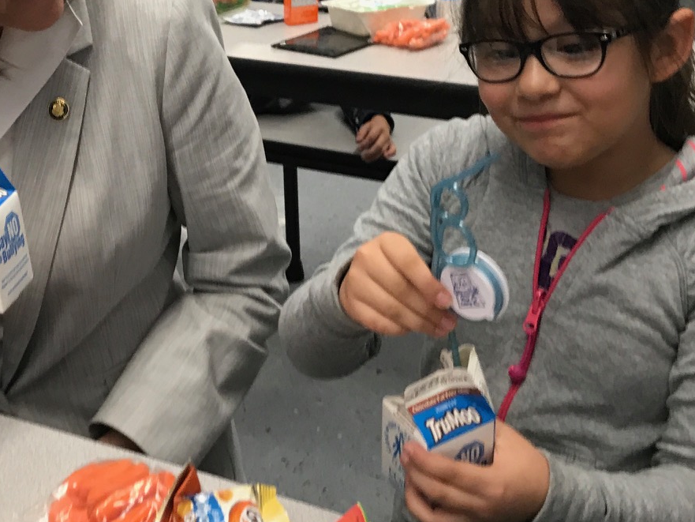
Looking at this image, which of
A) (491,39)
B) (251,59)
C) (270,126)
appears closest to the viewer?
(491,39)

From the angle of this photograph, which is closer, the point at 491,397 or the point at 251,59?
the point at 491,397

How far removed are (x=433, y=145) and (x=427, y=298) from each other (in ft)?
1.11

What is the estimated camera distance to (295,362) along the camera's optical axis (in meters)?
1.30

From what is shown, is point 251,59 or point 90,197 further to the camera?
point 251,59

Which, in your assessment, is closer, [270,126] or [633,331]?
[633,331]

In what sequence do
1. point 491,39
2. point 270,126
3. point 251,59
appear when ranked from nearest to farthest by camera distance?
1. point 491,39
2. point 251,59
3. point 270,126

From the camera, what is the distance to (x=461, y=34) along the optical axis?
119 cm

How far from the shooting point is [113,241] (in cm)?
122

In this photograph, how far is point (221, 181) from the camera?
1.26 meters

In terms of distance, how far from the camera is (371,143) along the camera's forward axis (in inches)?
101

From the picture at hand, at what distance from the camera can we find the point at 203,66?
1.24m

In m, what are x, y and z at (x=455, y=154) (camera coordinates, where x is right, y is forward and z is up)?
(0.12, 1.28, 0.12)

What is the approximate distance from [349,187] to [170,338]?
251 centimetres

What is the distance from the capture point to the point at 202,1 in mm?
1254

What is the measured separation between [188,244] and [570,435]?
1.53 ft

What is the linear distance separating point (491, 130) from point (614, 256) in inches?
7.8

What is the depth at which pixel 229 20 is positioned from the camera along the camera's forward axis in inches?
108

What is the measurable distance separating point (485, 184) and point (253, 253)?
262 millimetres

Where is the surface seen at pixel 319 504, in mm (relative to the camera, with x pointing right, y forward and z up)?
(-57, 2225, -450)

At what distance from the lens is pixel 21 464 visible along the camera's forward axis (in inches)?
39.7

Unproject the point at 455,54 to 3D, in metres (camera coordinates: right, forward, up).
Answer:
(0.22, 2.40, 0.42)

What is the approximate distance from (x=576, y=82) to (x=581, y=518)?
0.39 meters
